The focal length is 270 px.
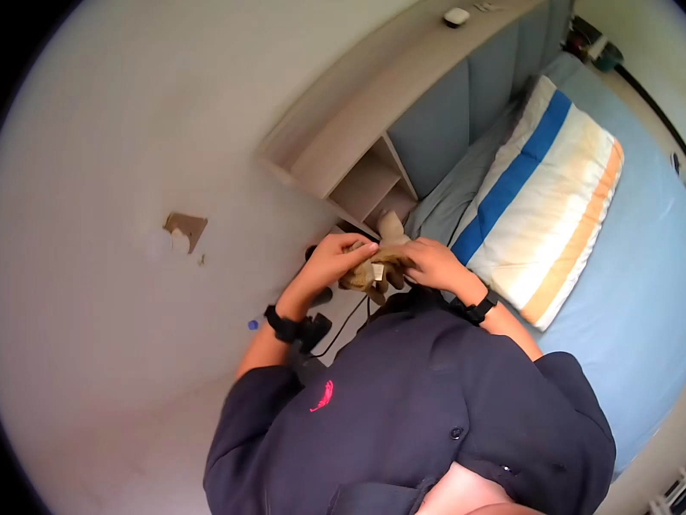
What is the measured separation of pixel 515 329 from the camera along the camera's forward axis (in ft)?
1.158

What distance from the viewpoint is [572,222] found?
23.68 inches

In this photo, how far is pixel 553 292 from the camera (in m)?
0.628

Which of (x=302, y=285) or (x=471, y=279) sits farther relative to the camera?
(x=471, y=279)

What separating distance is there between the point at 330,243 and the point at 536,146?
2.546 feet

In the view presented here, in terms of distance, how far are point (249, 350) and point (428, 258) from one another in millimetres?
334

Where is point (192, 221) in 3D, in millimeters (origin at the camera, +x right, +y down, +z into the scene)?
(-284, -71, 434)

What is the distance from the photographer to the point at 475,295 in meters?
0.396

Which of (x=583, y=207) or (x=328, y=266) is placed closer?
(x=328, y=266)

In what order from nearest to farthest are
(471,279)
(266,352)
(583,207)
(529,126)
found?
(266,352) < (471,279) < (583,207) < (529,126)

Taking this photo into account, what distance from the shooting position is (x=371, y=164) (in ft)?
2.250

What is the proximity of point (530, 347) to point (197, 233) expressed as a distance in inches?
24.97

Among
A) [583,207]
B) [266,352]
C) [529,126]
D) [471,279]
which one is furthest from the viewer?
[529,126]

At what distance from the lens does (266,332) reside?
1.222 ft

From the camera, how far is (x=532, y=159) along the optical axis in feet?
2.136

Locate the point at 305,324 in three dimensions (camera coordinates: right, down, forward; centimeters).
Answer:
(-5.9, 10.2, 39.4)

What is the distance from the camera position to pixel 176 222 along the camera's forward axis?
1.303 ft

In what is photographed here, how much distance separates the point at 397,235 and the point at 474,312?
442 mm

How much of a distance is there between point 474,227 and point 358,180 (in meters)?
0.383

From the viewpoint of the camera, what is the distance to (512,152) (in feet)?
2.235

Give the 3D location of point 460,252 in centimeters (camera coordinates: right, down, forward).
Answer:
(35.9, -1.8, 75.3)

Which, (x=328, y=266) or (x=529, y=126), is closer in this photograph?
(x=328, y=266)

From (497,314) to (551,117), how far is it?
77.3 centimetres
